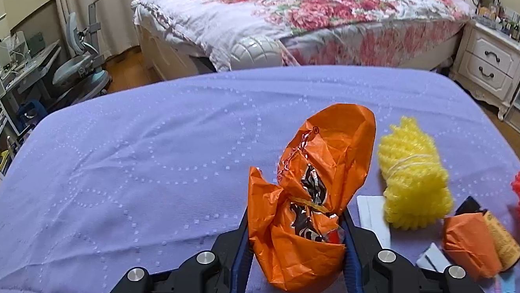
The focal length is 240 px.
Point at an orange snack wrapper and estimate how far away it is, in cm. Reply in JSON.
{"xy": [295, 234], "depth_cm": 9.3}
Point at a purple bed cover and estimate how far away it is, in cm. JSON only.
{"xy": [123, 181], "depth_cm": 18.1}
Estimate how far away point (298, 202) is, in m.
0.100
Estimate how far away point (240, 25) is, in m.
0.420
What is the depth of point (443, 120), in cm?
23.9
